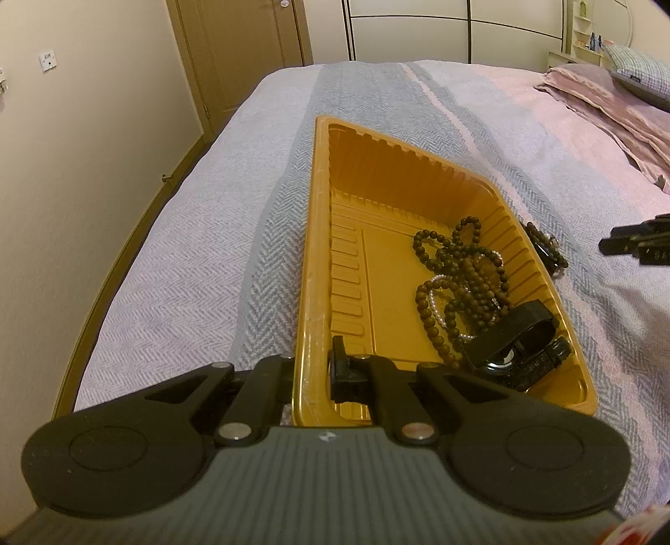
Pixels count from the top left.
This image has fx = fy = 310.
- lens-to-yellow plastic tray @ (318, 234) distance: 15 centimeters
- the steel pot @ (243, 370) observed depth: No steel pot visible
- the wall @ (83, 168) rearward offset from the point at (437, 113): 41 centimeters
